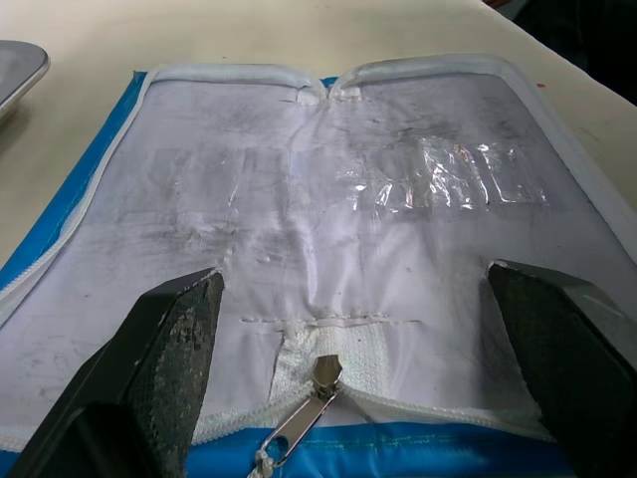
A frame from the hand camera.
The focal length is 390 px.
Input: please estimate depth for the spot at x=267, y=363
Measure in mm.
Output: Estimated at 90 millimetres.
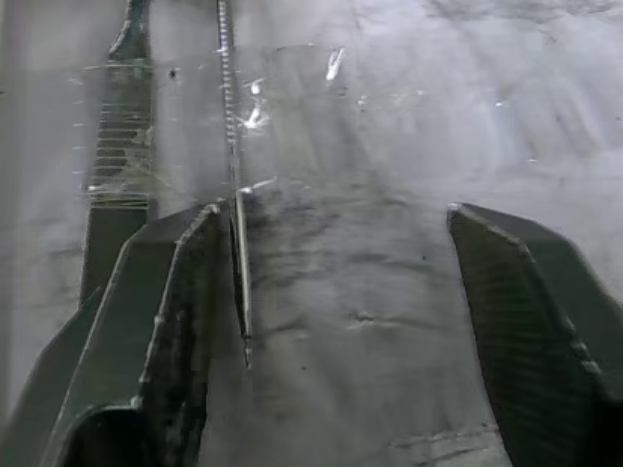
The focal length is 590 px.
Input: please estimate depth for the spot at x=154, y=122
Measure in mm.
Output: Estimated at 113 millimetres.
